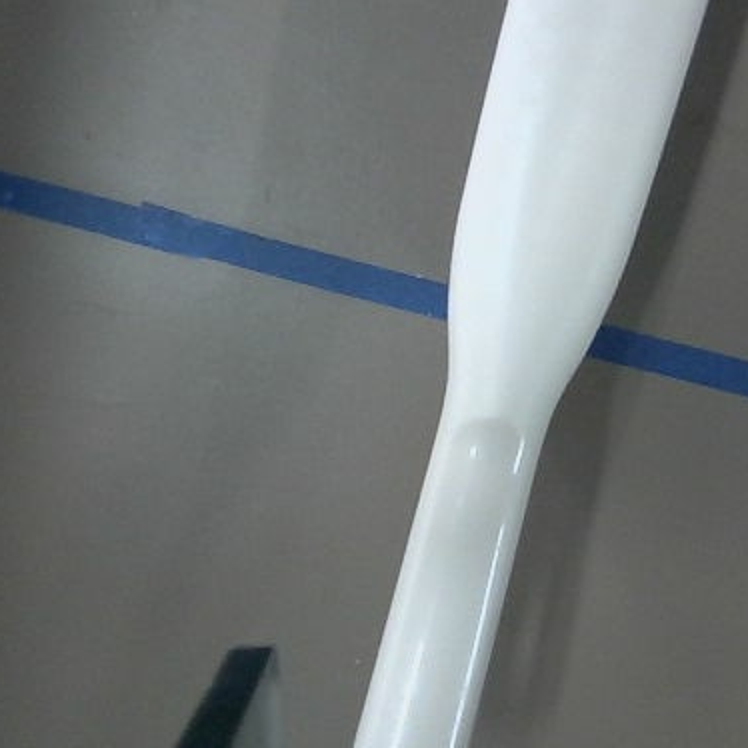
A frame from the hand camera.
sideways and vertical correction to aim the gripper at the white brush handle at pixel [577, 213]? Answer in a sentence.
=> The end effector points straight at the white brush handle at pixel [577, 213] after shifting 0.9 cm to the right and 8.0 cm up.
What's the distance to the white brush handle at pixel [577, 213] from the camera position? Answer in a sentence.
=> From the viewpoint of this photo, the white brush handle at pixel [577, 213] is 19.0 cm away.
